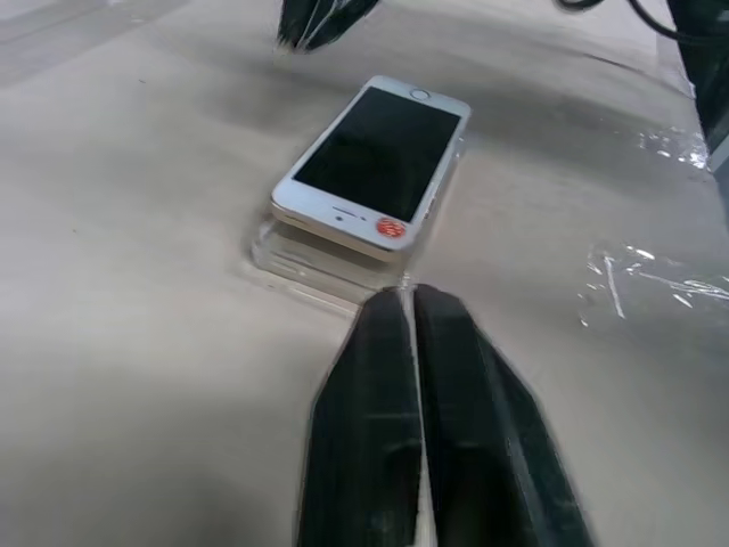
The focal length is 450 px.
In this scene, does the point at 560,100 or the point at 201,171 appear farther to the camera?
the point at 560,100

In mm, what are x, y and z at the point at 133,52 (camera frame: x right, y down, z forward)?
(-119, -115, 229)

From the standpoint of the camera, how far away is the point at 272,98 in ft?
0.75

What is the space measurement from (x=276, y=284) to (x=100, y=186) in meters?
0.08

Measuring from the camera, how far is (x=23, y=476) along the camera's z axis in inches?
3.96

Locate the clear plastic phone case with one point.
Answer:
[299, 260]

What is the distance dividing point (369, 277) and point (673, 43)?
1.267 feet

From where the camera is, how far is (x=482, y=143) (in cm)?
23.1

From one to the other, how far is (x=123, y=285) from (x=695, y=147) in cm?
30.7

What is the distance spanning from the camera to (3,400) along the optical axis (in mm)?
110

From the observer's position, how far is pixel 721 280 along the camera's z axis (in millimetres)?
186

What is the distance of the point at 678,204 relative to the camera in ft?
0.72

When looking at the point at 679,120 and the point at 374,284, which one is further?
the point at 679,120

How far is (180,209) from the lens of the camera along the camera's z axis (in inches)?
6.47

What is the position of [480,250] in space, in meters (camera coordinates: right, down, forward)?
(0.046, -0.010, 0.178)

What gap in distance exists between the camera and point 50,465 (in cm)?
10.3

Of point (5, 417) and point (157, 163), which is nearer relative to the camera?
point (5, 417)

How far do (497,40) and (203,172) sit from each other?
256 millimetres
